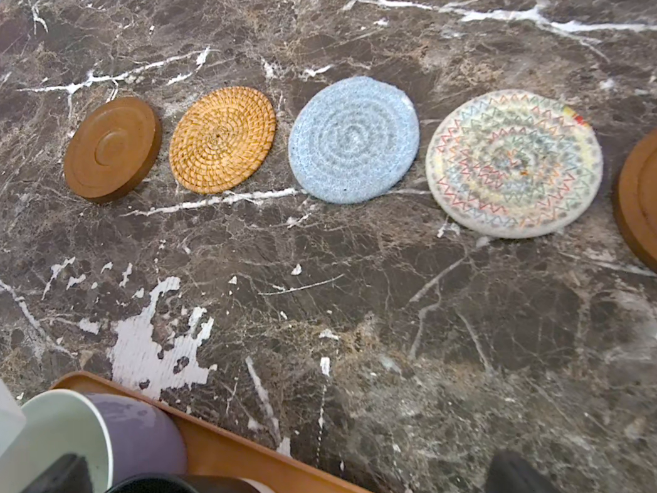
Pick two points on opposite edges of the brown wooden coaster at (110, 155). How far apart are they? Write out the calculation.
Real size ≈ 10.7 cm
Opposite edges: (83, 196), (144, 102)
Size in pixels = sqrt((144 - 83)^2 + (196 - 102)^2) = 112 px
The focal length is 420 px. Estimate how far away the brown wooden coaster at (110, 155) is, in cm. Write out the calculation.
Depth = focal length * real size / size in pixels = 420 * 10.7 / 112 = 40.1 cm
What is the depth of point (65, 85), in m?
0.506
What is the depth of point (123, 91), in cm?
46.5
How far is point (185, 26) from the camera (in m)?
0.470
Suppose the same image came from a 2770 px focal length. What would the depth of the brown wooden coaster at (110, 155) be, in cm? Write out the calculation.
Depth = focal length * real size / size in pixels = 2770 * 10.7 / 112 = 264.6 cm
